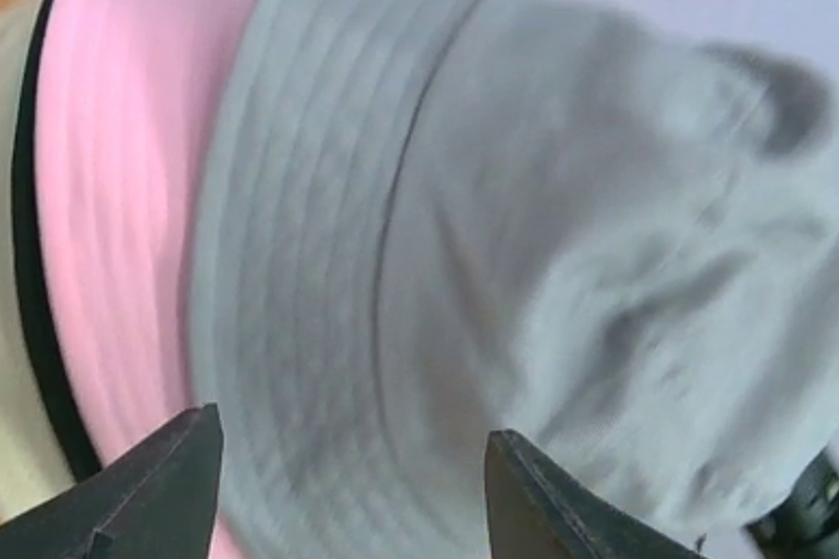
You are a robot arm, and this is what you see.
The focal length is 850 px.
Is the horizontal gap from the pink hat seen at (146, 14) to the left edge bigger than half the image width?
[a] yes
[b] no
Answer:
b
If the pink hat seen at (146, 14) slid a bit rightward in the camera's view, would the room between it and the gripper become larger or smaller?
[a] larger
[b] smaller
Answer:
b
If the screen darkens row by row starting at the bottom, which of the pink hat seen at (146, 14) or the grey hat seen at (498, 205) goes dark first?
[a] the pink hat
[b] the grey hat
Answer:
b
